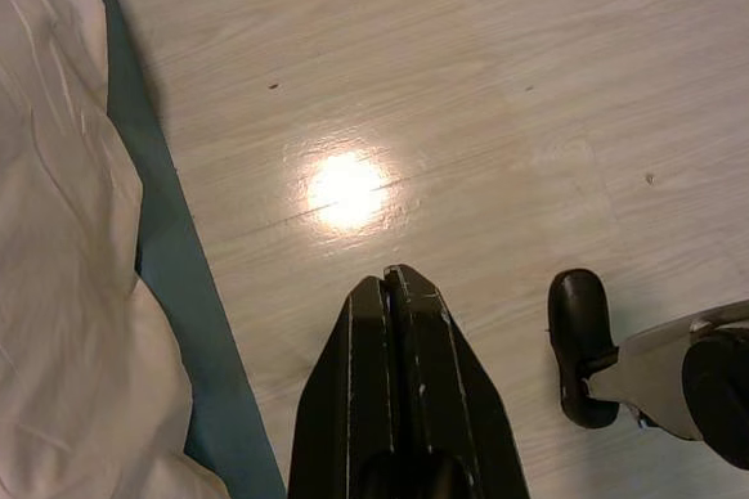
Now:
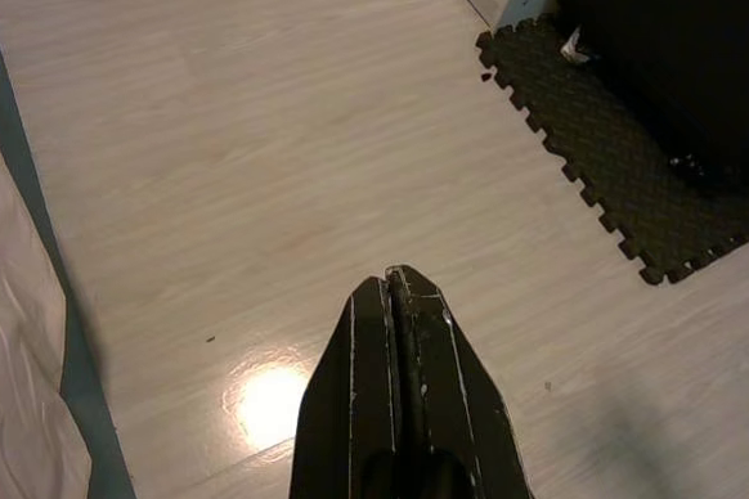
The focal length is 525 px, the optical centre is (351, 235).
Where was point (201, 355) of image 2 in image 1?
[263, 103]
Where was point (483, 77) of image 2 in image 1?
out of view
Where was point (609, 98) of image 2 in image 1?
out of view
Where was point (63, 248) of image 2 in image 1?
out of view
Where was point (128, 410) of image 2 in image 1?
[188, 153]
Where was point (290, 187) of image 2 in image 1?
out of view
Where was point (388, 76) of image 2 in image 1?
out of view
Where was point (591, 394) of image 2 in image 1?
[700, 192]
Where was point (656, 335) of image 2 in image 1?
out of view
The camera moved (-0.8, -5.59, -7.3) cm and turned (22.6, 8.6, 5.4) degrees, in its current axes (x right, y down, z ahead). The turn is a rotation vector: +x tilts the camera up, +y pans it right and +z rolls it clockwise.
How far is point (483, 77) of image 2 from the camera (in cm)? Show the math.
Match in image 1: out of view, so can't triangulate
Depth ≈ 100.2 cm
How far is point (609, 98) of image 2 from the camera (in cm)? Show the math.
Match in image 1: out of view, so can't triangulate
Depth ≈ 99.1 cm
